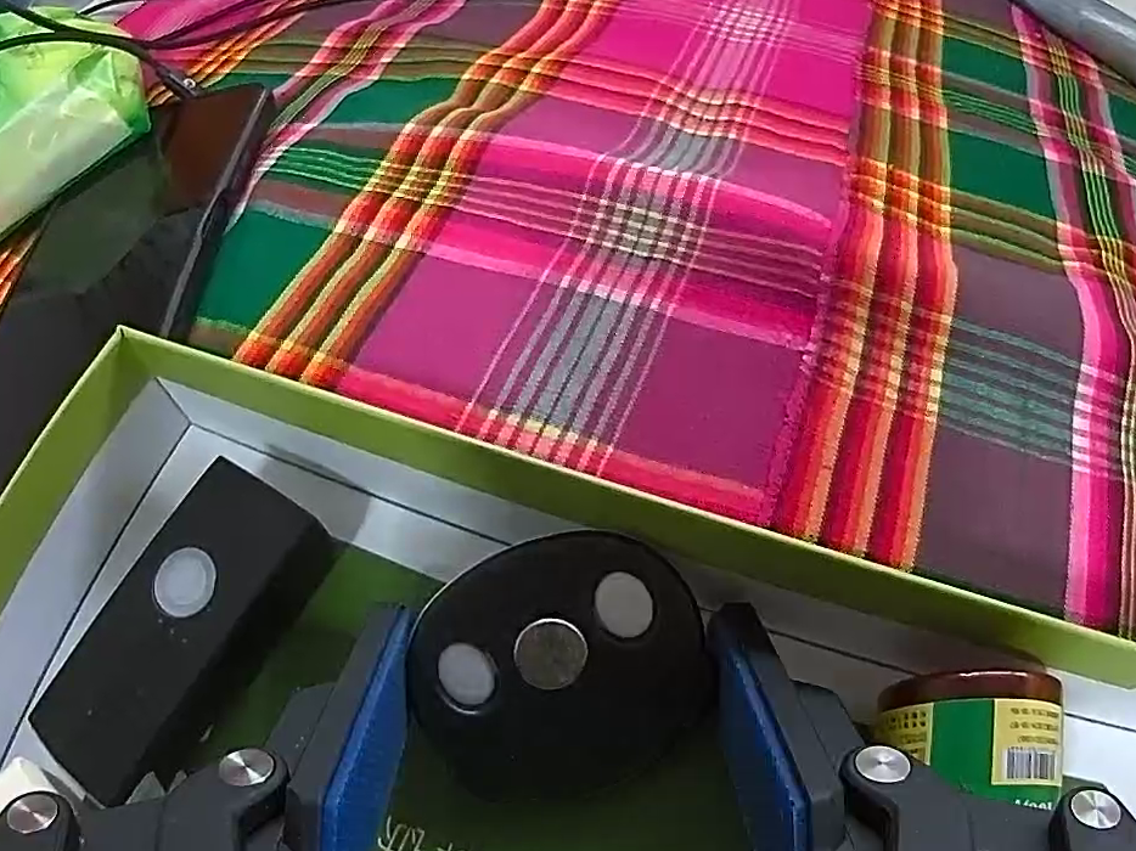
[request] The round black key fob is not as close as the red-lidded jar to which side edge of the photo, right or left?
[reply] Right
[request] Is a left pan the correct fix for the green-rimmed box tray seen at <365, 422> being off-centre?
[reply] Yes
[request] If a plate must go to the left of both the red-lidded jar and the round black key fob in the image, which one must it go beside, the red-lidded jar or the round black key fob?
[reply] The round black key fob
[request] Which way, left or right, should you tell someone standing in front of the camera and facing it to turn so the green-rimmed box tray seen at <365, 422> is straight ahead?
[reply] Right
